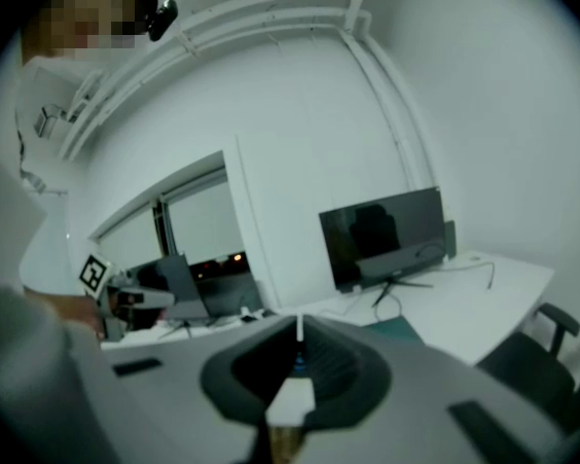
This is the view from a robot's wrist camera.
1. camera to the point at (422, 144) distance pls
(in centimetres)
77.6 centimetres
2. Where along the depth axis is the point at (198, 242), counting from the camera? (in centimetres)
114.2 centimetres
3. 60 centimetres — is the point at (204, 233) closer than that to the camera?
No
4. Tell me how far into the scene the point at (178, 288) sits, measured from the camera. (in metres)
0.676 metres
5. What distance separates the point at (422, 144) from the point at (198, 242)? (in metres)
1.778 metres
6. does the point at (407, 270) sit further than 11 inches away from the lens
Yes
